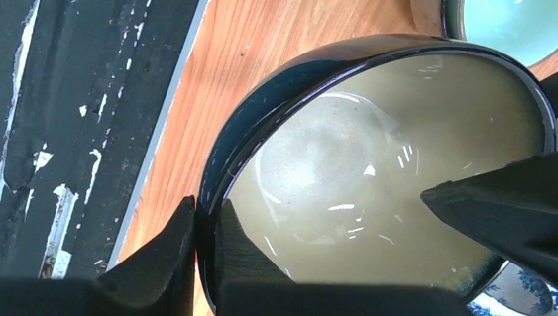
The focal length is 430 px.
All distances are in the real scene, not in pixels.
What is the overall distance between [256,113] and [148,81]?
0.602 ft

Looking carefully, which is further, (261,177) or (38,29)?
(38,29)

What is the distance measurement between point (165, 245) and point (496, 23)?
0.312 metres

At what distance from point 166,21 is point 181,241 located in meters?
0.204

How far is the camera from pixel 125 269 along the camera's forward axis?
0.082 m

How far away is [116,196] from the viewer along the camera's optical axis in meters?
0.308

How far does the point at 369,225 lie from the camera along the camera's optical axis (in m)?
0.189

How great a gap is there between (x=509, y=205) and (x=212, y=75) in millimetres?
219

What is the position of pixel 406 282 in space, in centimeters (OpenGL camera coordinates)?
(5.3, -5.2, -18.7)

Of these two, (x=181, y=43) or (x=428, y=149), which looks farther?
(x=181, y=43)

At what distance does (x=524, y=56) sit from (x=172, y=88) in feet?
0.816

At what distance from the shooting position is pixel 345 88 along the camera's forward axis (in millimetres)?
160

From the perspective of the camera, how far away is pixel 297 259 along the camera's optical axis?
179 mm

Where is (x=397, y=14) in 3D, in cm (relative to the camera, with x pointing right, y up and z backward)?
(9.1, 11.2, -34.1)

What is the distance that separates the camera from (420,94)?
0.158 m

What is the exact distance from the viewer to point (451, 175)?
0.578ft

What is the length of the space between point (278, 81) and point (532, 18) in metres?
0.279

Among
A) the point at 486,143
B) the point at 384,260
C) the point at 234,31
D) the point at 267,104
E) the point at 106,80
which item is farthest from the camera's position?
the point at 234,31

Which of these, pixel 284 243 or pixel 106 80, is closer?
pixel 284 243

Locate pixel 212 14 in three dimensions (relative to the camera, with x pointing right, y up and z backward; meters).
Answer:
(-0.044, 0.095, -0.276)

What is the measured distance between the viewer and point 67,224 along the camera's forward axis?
301 millimetres

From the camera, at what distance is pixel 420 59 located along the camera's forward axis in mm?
142

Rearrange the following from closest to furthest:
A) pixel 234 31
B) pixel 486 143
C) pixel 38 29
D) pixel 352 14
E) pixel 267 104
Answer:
pixel 267 104, pixel 486 143, pixel 38 29, pixel 234 31, pixel 352 14
